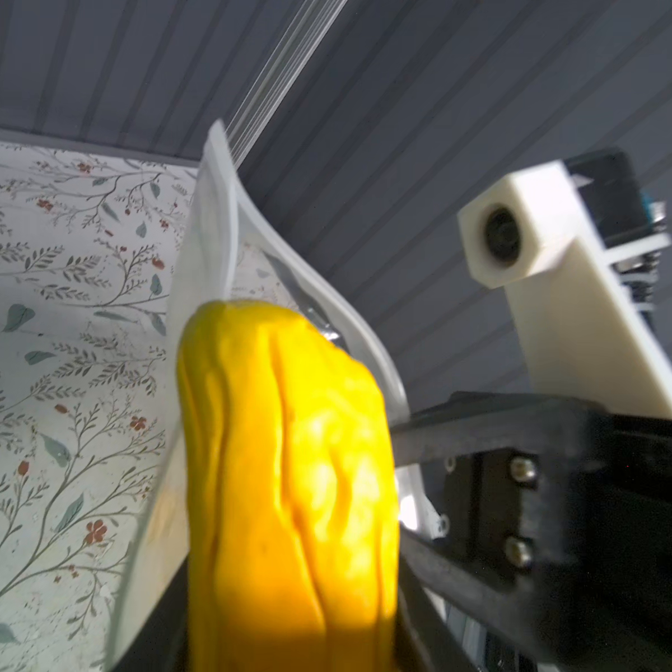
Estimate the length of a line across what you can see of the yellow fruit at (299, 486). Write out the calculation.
True size ≈ 3.6 cm
Edges: (188, 492), (394, 482)
Apparent size = sqrt((394 - 188)^2 + (492 - 482)^2) = 206 px
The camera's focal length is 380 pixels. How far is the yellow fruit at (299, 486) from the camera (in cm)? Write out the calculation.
Distance from the camera = focal length * true size / apparent size = 380 * 3.6 / 206 = 6.6 cm
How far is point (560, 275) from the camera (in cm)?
12.5
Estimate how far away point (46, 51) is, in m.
0.409
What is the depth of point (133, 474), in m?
0.322
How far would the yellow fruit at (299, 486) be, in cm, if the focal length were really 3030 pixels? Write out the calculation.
Distance from the camera = focal length * true size / apparent size = 3030 * 3.6 / 206 = 53.0 cm
